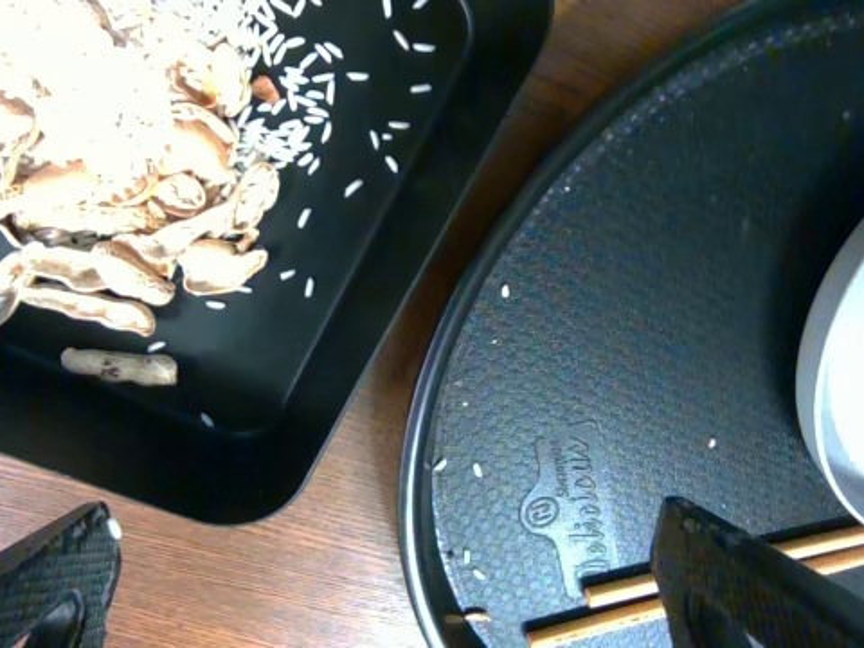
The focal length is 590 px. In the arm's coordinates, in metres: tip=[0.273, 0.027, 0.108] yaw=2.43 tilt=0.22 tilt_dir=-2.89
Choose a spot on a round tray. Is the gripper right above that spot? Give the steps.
Round tray: pixel (602, 404)
Going straight down, the gripper lands at: (348, 351)
Gap right in the picture ≈ 0.102 m
Gap up in the picture ≈ -0.035 m
Picture right, in the arm's axes = (cos(yaw), sin(yaw)) = (cos(2.43), sin(2.43)) = (-0.757, 0.653)
Picture up, in the arm's axes = (-sin(yaw), cos(yaw)) = (-0.653, -0.757)
Move = gap right × picture right + gap up × picture up = 0.102 × (-0.757, 0.653) + (-0.035) × (-0.653, -0.757) = (-0.054, 0.093) m
New position = tip + move = (0.273, 0.027) + (-0.054, 0.093) = (0.219, 0.120) m
Length of the move = √((-0.054)² + 0.093²) = 0.108 m
Lined up (within 0.02 m)? 0.108 ≥ 0.02, so no
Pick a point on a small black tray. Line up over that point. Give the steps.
Small black tray: pixel (270, 353)
Going straight down, the gripper lands at: (348, 351)
Gap right in the picture ≈ -0.026 m
Gap up in the picture ≈ -0.009 m
Picture right, in the arm's axes = (cos(yaw), sin(yaw)) = (cos(2.43), sin(2.43)) = (-0.757, 0.653)
Picture up, in the arm's axes = (-sin(yaw), cos(yaw)) = (-0.653, -0.757)
Move = gap right × picture right + gap up × picture up = -0.026 × (-0.757, 0.653) + (-0.009) × (-0.653, -0.757) = (0.026, -0.010) m
New position = tip + move = (0.273, 0.027) + (0.026, -0.010) = (0.299, 0.017) m
Length of the move = √(0.026² + (-0.010)²) = 0.028 m
Lined up to begin with (within 0.02 m)? 0.028 ≥ 0.02, so no
